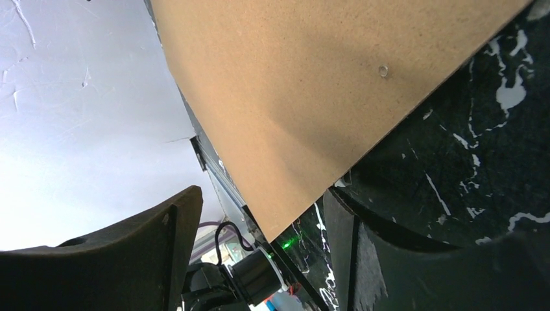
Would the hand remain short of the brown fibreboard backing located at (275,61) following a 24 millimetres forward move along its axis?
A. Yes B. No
A
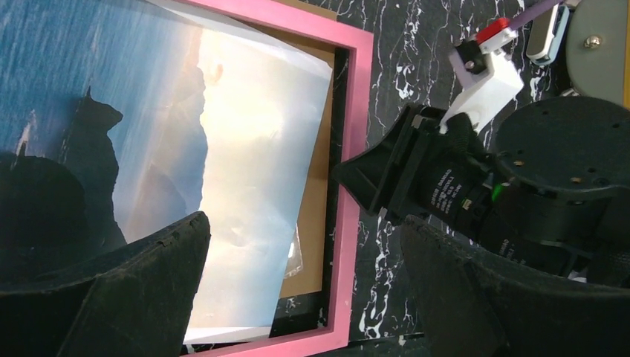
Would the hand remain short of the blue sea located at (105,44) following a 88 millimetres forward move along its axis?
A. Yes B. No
A
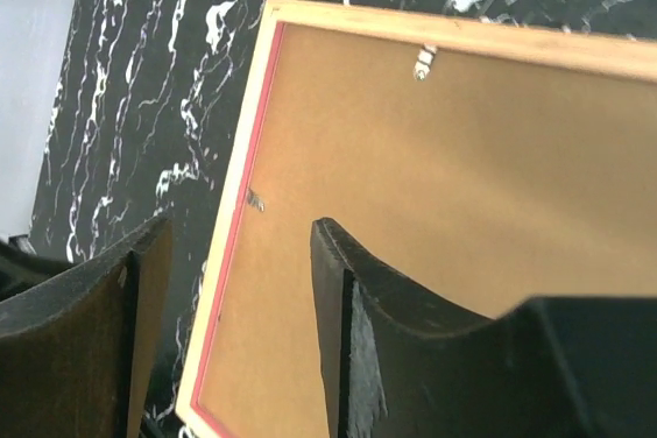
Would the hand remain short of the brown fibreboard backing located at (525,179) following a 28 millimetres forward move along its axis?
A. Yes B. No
A
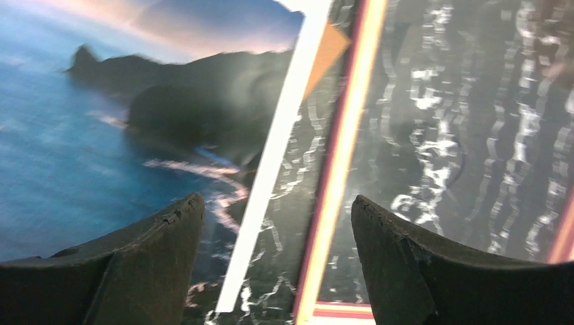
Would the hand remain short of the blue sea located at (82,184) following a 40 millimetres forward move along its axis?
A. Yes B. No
A
